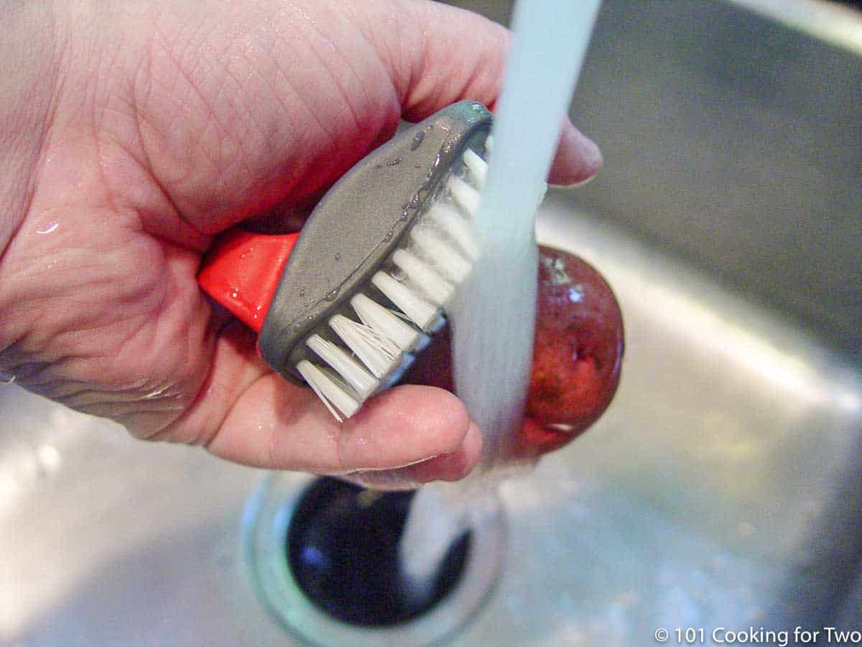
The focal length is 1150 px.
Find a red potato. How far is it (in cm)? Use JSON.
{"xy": [556, 354], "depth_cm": 34.4}
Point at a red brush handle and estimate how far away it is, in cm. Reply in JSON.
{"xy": [246, 272], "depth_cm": 33.4}
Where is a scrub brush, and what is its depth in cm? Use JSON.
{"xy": [363, 264], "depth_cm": 29.7}
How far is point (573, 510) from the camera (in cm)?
44.2
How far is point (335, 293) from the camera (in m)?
0.296
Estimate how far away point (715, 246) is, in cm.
48.4
